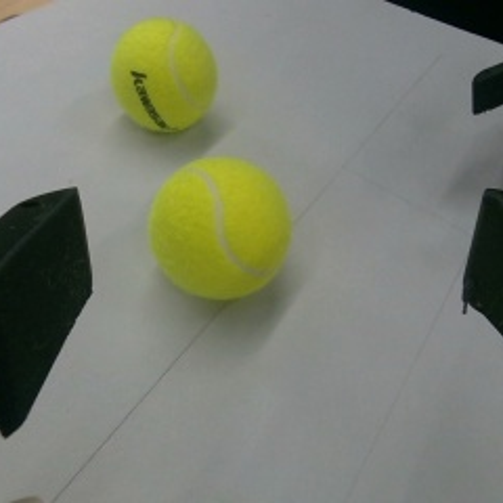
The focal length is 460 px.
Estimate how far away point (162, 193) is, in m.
0.200
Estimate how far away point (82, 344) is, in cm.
21.0
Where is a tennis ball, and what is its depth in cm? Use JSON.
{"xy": [221, 229], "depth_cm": 18.6}
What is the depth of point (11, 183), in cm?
26.5
